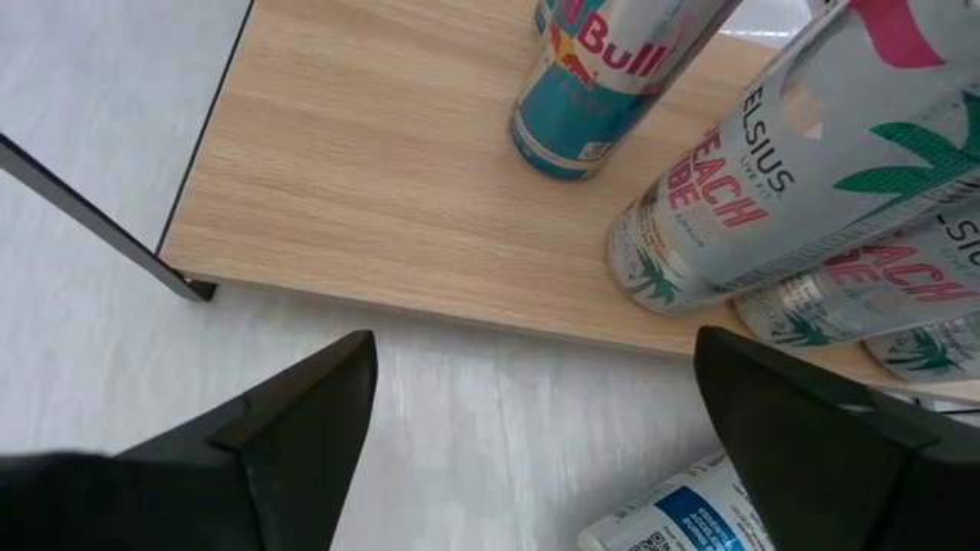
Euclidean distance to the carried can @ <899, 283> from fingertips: 13.4 centimeters
